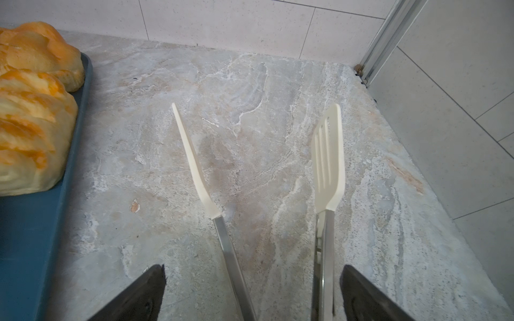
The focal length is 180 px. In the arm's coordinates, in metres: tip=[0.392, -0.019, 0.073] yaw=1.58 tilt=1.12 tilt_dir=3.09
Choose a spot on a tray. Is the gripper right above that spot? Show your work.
Tray: pixel (38, 242)
Spot straight below the gripper: (236, 291)
Error right in the image ≈ -0.152 m
Error up in the image ≈ 0.027 m
Image right, in the arm's axes = (cos(yaw), sin(yaw)) = (cos(1.58), sin(1.58)) = (-0.009, 1.000)
Image up, in the arm's axes = (-sin(yaw), cos(yaw)) = (-1.000, -0.009)
Move = error right · image right + error up · image up = -0.152 · (-0.009, 1.000) + 0.027 · (-1.000, -0.009) = (-0.026, -0.152) m
Target = tip + move = (0.392, -0.019) + (-0.026, -0.152) = (0.366, -0.171) m
Distance to move = √((-0.026)² + (-0.152)²) = 0.154 m
Lined up (within 0.02 m)? 0.154 ≥ 0.02, so no
